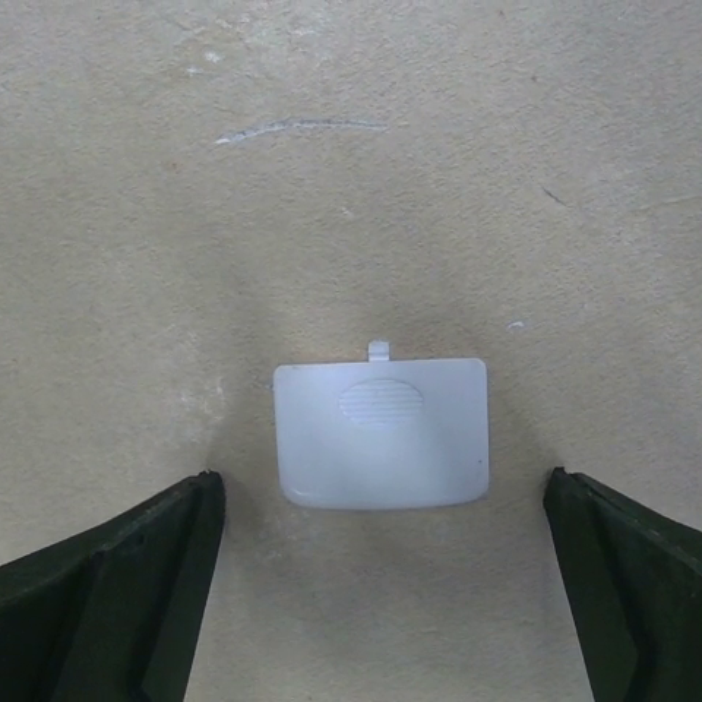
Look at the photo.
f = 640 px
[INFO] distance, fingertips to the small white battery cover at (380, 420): 0.012 m
